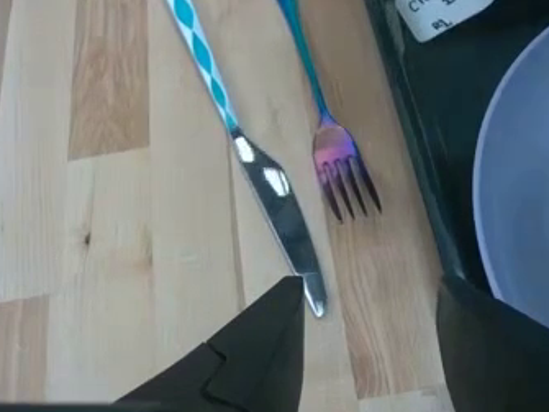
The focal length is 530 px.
Seen from the camera, of the surface at <186, 18> and the surface at <105, 386> the further one is the surface at <186, 18>.
Going straight from the surface at <331, 242> to the surface at <105, 386> covers 123 mm.
The distance between the camera and the surface at <125, 187> comes out to 291 mm.
From the surface at <186, 18> to the surface at <538, 61> it is 203 mm.
Between the surface at <538, 61> and the surface at <63, 137>, the one closer to the camera is the surface at <538, 61>.
The surface at <63, 265> has a depth from the camera of 277 mm.
The 3D distance between the surface at <63, 265> and the surface at <125, 187> comes to 50 mm.
